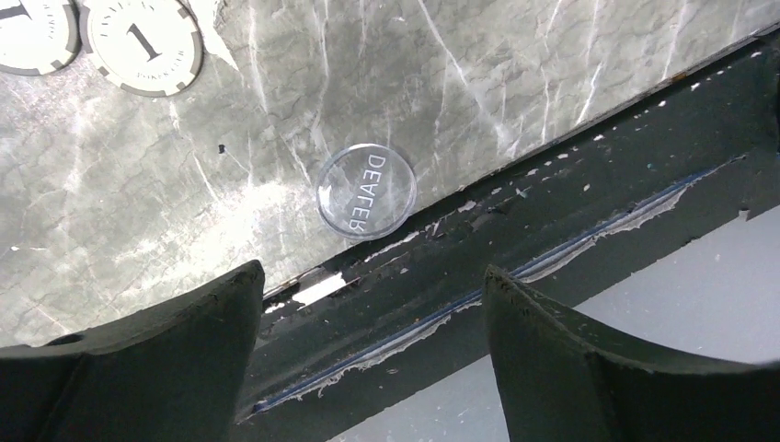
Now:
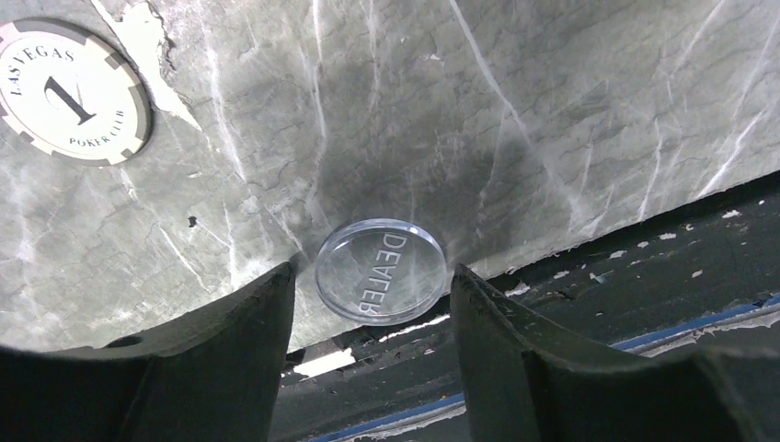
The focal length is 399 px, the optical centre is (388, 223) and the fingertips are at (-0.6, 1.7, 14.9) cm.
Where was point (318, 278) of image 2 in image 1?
[318, 199]
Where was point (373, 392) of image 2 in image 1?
[359, 319]
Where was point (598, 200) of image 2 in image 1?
[514, 127]
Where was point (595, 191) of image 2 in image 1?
[511, 120]
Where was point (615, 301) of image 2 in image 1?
[537, 214]
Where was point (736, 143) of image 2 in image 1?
[591, 84]
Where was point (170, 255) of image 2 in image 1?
[198, 182]
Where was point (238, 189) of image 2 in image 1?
[261, 119]
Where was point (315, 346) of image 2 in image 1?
[310, 272]
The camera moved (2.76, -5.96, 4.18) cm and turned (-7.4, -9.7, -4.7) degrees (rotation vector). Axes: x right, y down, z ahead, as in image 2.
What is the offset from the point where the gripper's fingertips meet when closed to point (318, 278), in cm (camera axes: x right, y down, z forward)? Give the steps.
Same point in image 1: (318, 199)
Lens distortion: small
Without the rotation = (318, 199) rotated by (7.4, 9.7, 4.7) degrees = (390, 144)
Shift in y = 144 - 278 = -134 px
Pixels from centre = 144 - 223 = -79 px
Depth = (focal length * move down - pixels from centre * move ahead) / shift = (399 * (-5.96) - (-79) * 4.18) / (-134) = (-2378.04 - (-330.22)) / (-134) = -2047.82 / (-134) = 15.3 cm
Right of the camera = (x - centre x) * depth / focal length = (318 - 388) * 15.3 / 399 = -2.7 cm
Down from the camera = (y - centre y) * depth / focal length = (278 - 223) * 15.3 / 399 = 2.1 cm
Offset = (right, down, depth) - fingertips = (-2.7, 2.1, 15.3) - (-0.6, 1.7, 14.9) = (-2.1, 0.4, 0.4) cm
Between the fingers? maybe
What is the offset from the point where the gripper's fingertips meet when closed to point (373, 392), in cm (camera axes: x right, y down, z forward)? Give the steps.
Same point in image 1: (359, 319)
Lens distortion: small
Without the rotation = (359, 319) rotated by (7.4, 9.7, 4.7) degrees = (421, 266)
Shift in y = 266 - 392 = -126 px
Pixels from centre = 266 - 223 = 43 px
Depth = (focal length * move down - pixels from centre * move ahead) / shift = (399 * (-5.96) - 43 * 4.18) / (-126) = (-2378.04 - 179.74) / (-126) = -2557.78 / (-126) = 20.3 cm
Right of the camera = (x - centre x) * depth / focal length = (373 - 388) * 20.3 / 399 = -0.8 cm
Down from the camera = (y - centre y) * depth / focal length = (392 - 223) * 20.3 / 399 = 8.6 cm
Offset = (right, down, depth) - fingertips = (-0.8, 8.6, 20.3) - (-0.6, 1.7, 14.9) = (-0.2, 6.9, 5.4) cm
Between the fingers? no
